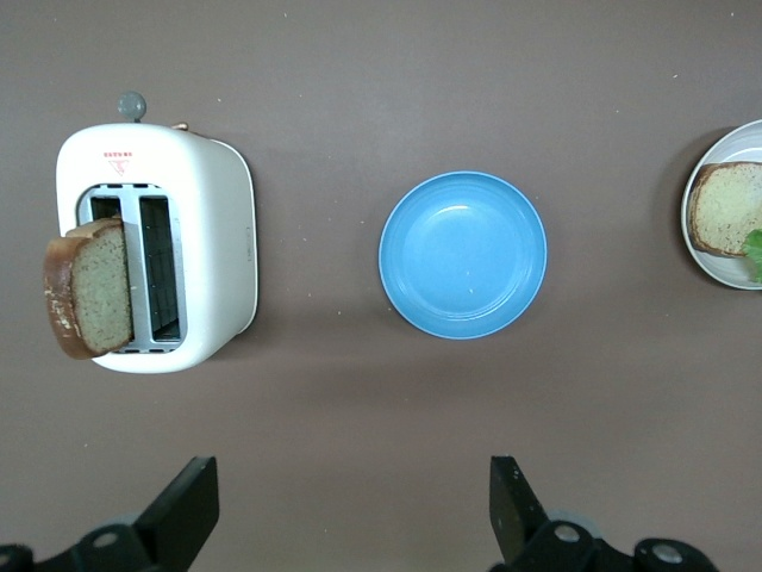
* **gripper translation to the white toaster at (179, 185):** 165 millimetres left, 132 millimetres up and 237 millimetres forward
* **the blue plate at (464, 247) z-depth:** 555 millimetres
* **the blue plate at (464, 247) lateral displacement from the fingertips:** 106 millimetres right
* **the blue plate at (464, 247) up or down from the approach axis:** up
